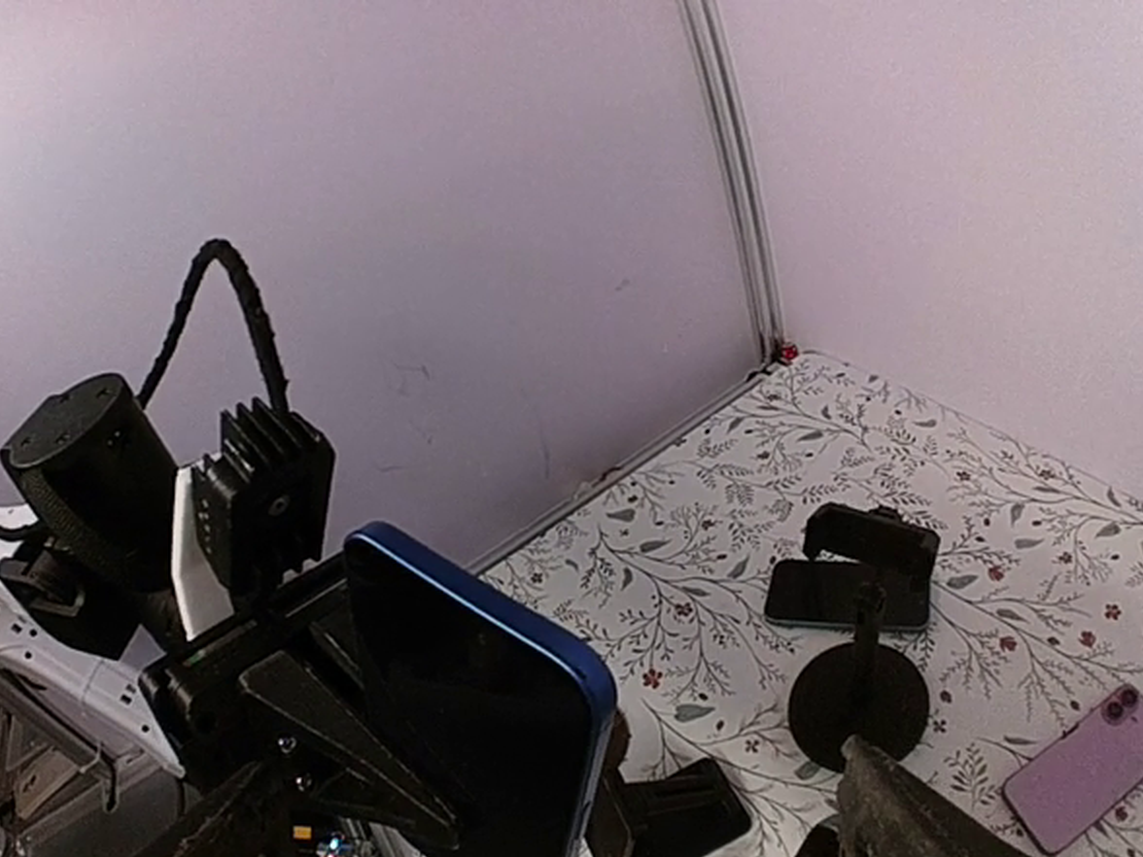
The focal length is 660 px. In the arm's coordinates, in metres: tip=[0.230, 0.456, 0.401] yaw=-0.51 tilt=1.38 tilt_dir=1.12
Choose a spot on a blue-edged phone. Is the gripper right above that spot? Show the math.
Blue-edged phone: at (494, 700)
Going straight down, the gripper lands: below the picture
Error right in the picture ≈ -0.020 m
Error up in the picture ≈ 0.034 m
Picture right, in the arm's axes = (cos(yaw), sin(yaw)) = (cos(-0.51), sin(-0.51)) = (0.873, -0.488)
Picture up, in the arm's axes = (-sin(yaw), cos(yaw)) = (0.488, 0.873)
Move = error right × picture right + error up × picture up = -0.020 × (0.873, -0.488) + 0.034 × (0.488, 0.873) = (-0.001, 0.039) m
Target = tip + move = (0.230, 0.456) + (-0.001, 0.039) = (0.229, 0.495) m
Length of the move = √((-0.001)² + 0.039²) = 0.039 m
Lined up (within 0.02 m)? 0.039 ≥ 0.02, so no
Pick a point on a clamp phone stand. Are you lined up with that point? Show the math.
Clamp phone stand: at (865, 690)
Going straight down, the gripper lands: below the picture
Error right in the picture ≈ 0.124 m
Error up in the picture ≈ 0.196 m
Picture right, in the arm's axes = (cos(yaw), sin(yaw)) = (cos(-0.51), sin(-0.51)) = (0.873, -0.488)
Picture up, in the arm's axes = (-sin(yaw), cos(yaw)) = (0.488, 0.873)
Move = error right × picture right + error up × picture up = 0.124 × (0.873, -0.488) + 0.196 × (0.488, 0.873) = (0.204, 0.111) m
Target = tip + move = (0.230, 0.456) + (0.204, 0.111) = (0.434, 0.567) m
Length of the move = √(0.204² + 0.111²) = 0.232 m
Lined up (within 0.02 m)? 0.232 ≥ 0.02, so no
